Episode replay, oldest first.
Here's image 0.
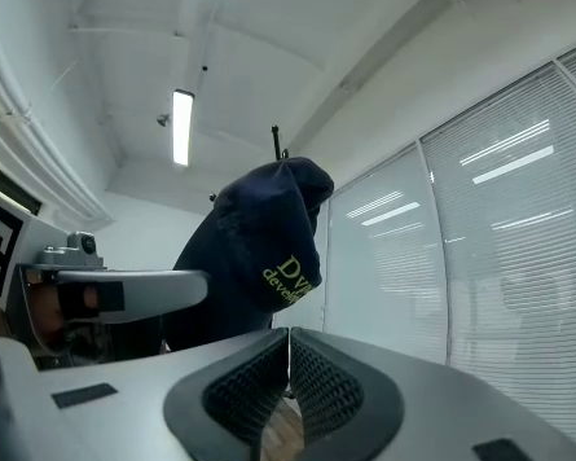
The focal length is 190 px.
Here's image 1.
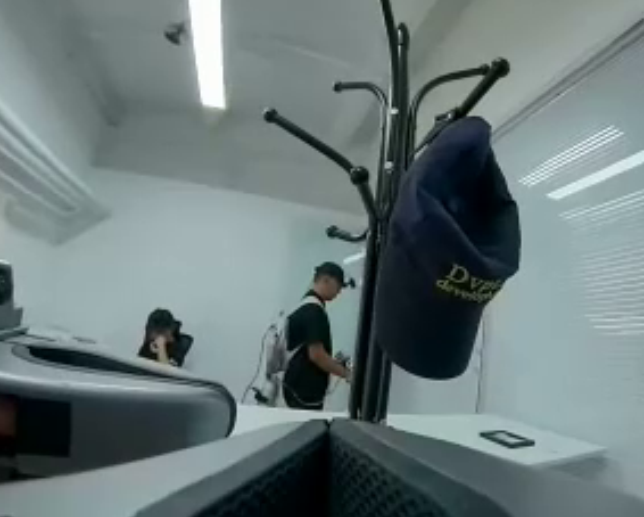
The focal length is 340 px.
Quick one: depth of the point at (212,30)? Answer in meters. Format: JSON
{"value_m": 1.88}
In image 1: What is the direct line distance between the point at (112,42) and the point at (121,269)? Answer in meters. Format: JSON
{"value_m": 2.21}
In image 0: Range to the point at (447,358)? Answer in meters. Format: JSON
{"value_m": 0.79}
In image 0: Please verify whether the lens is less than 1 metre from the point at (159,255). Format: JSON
{"value": false}
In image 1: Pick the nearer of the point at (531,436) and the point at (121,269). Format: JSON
{"value": "point at (531,436)"}
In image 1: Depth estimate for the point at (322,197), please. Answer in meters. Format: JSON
{"value_m": 3.87}
